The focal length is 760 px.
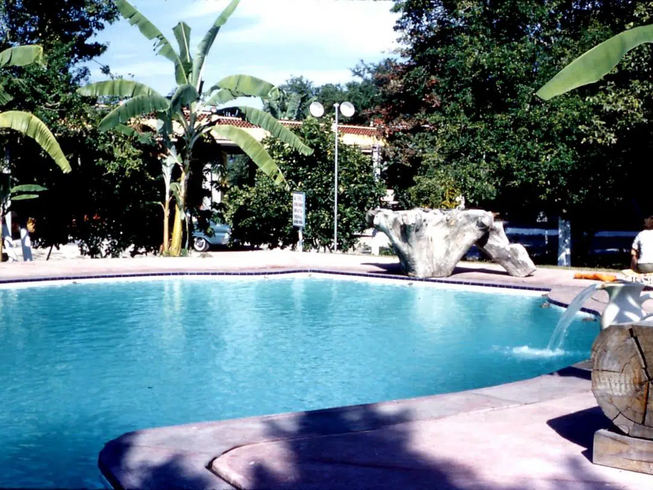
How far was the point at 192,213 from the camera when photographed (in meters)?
22.4

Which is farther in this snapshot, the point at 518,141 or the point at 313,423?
the point at 518,141

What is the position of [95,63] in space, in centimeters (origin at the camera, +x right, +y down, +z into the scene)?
(-671, -525, 2213)

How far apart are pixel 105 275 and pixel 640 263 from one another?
11.8m

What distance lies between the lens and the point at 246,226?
74.3ft

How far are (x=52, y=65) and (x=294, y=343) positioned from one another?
12.8m

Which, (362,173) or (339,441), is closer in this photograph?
(339,441)

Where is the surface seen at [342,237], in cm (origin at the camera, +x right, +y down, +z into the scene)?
(49, -22, 2269)

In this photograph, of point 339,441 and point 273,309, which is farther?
point 273,309

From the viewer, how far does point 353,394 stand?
7.90 metres

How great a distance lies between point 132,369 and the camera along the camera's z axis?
8.96 m

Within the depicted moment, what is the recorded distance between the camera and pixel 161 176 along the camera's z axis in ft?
67.2

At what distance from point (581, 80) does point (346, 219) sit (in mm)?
16138

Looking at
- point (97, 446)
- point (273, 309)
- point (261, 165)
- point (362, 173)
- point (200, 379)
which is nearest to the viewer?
point (97, 446)

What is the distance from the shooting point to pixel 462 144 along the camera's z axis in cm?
2108

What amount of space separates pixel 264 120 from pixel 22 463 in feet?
47.0

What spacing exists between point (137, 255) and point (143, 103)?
22.6 ft

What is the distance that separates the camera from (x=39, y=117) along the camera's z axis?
753 inches

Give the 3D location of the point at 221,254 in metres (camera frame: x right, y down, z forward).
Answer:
(-2.89, 0.25, 21.04)

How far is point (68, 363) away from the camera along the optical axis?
925 cm

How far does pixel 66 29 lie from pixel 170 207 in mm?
5762

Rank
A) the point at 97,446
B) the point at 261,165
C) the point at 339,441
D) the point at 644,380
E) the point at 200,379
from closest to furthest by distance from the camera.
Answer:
the point at 644,380
the point at 339,441
the point at 97,446
the point at 200,379
the point at 261,165

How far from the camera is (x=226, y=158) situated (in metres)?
22.0
